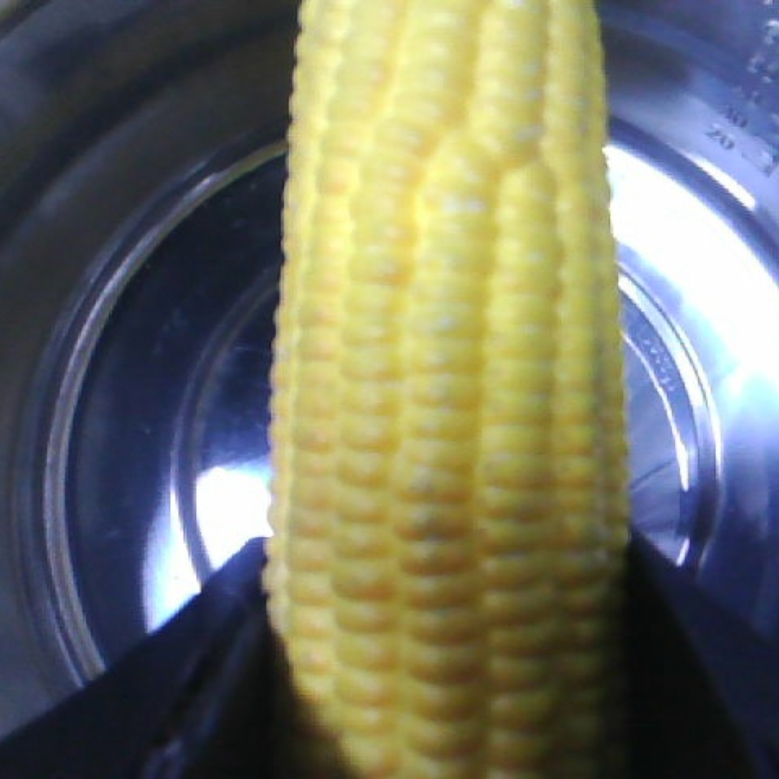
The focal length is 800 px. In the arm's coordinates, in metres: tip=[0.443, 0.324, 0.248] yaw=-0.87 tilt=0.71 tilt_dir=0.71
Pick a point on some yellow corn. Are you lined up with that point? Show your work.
Yellow corn: pixel (447, 408)
Where the gripper would land, going straight down: (445, 590)
Offset right in the picture ≈ 0.002 m
Offset up in the picture ≈ 0.014 m
Picture right, in the arm's axes = (cos(yaw), sin(yaw)) = (cos(-0.87), sin(-0.87)) = (0.645, -0.764)
Picture up, in the arm's axes = (-sin(yaw), cos(yaw)) = (0.764, 0.645)
Move = offset right * picture right + offset up * picture up = 0.002 * (0.645, -0.764) + 0.014 * (0.764, 0.645) = (0.012, 0.008) m
Target = tip + move = (0.443, 0.324) + (0.012, 0.008) = (0.455, 0.332) m
Distance to move = sqrt(0.012^2 + 0.008^2) = 0.014 m
Lined up (within 0.02 m)? 0.014 < 0.02, so yes
